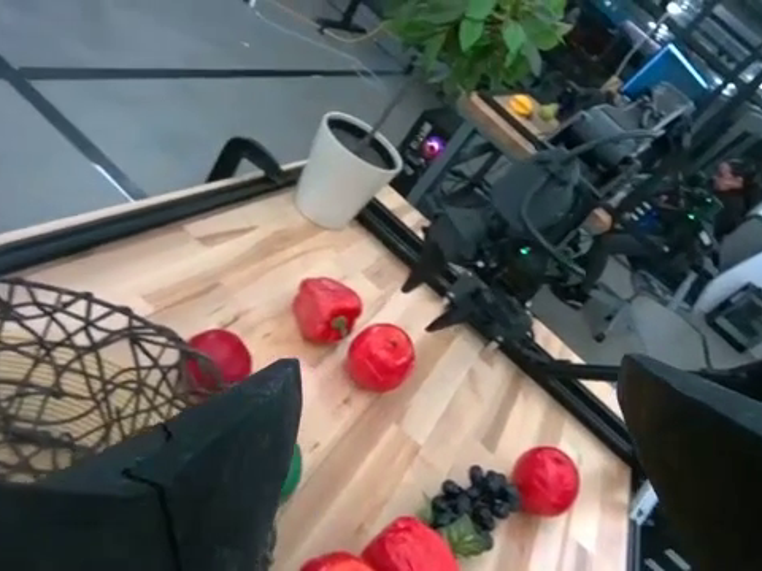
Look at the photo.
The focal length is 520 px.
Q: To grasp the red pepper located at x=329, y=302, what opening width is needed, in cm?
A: 7.8 centimeters
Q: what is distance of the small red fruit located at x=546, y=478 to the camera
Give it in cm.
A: 59.6 centimeters
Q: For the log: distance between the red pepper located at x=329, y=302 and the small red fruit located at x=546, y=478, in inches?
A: 12.8 inches
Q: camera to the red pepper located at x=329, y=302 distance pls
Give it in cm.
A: 59.5 centimeters
